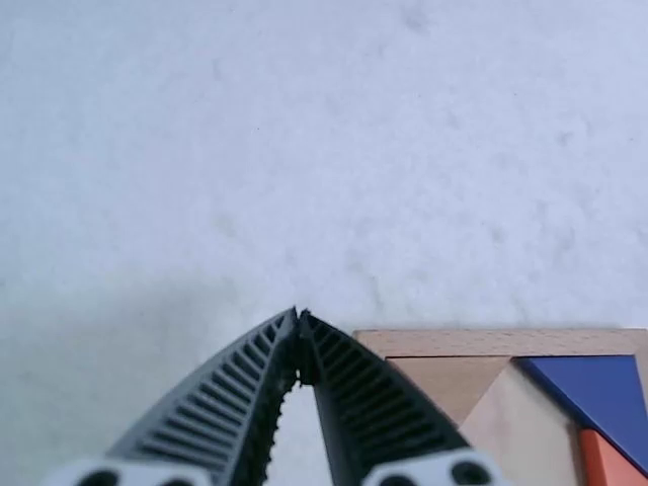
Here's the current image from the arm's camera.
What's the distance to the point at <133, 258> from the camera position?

Approx. 16.3cm

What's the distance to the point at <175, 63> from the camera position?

Approx. 19.1cm

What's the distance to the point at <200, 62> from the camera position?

Approx. 19.3cm

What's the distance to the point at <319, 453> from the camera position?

Approx. 15.5cm

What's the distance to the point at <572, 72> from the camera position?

Approx. 23.0cm

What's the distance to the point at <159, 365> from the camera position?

Approx. 15.4cm

